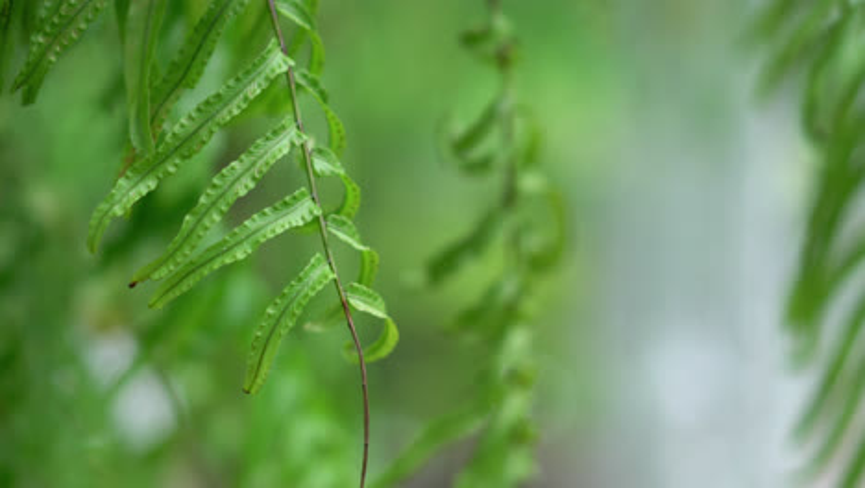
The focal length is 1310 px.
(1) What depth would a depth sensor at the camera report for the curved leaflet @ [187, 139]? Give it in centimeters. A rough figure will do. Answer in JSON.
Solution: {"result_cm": 29}
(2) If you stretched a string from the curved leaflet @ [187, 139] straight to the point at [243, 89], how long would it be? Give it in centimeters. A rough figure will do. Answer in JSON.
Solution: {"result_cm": 2}
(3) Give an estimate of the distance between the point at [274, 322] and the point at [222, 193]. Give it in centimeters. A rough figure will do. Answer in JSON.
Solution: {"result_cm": 3}
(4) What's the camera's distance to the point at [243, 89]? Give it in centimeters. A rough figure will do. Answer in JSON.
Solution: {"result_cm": 30}
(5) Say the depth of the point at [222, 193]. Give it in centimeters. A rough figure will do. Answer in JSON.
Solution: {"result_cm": 29}
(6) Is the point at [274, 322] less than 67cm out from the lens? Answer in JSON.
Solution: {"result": true}
